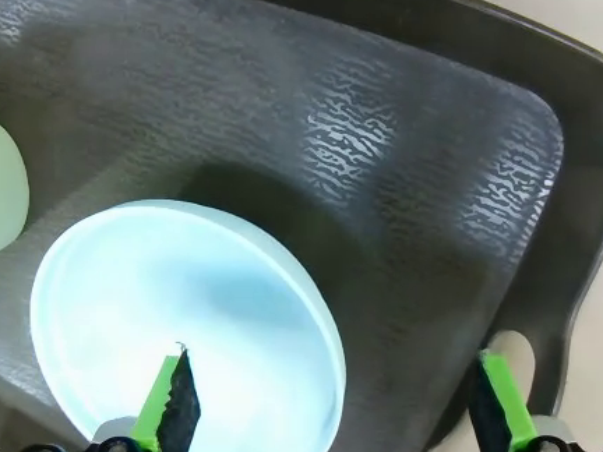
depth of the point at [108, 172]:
8.0in
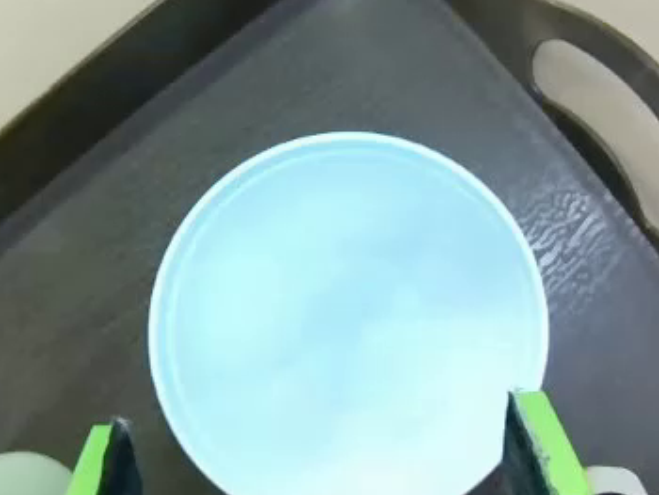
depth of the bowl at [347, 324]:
7.7in
